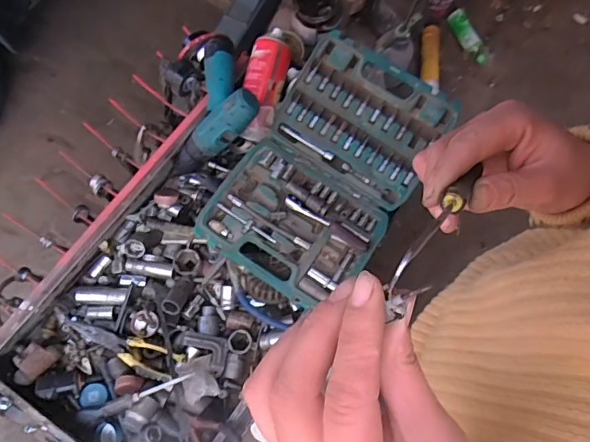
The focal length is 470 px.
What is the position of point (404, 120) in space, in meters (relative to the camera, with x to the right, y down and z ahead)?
(0.171, -0.153, 0.729)

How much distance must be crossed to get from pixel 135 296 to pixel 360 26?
1.264 m

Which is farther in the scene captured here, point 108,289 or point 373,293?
point 108,289

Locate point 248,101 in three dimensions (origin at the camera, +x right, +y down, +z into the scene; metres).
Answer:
(-0.066, -0.173, 0.706)

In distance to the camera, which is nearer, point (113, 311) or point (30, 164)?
point (113, 311)

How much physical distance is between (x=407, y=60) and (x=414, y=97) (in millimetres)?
798

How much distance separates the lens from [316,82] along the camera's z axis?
75.3 cm

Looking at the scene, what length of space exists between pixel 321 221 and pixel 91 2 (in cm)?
141.9

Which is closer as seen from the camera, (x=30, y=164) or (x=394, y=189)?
(x=394, y=189)

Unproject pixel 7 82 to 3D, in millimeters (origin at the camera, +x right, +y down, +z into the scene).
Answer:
(-910, -438, 1572)

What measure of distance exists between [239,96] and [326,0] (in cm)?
97.2

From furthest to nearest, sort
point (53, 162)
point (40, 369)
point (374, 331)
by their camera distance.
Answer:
point (53, 162), point (40, 369), point (374, 331)

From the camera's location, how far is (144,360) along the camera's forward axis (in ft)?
2.343

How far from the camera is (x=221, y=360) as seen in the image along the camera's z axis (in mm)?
715

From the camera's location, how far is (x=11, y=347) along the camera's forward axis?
0.711 meters

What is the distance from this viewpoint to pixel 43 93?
1613 millimetres

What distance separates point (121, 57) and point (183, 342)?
1260mm

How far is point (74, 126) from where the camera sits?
1.541 metres

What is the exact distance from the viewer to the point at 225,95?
0.743 meters

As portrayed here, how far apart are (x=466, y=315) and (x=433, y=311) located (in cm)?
8.5

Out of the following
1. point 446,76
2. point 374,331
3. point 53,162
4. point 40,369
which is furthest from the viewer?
point 446,76

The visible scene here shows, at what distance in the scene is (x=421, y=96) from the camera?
72.7 centimetres

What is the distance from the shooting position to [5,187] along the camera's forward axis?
1.513 metres
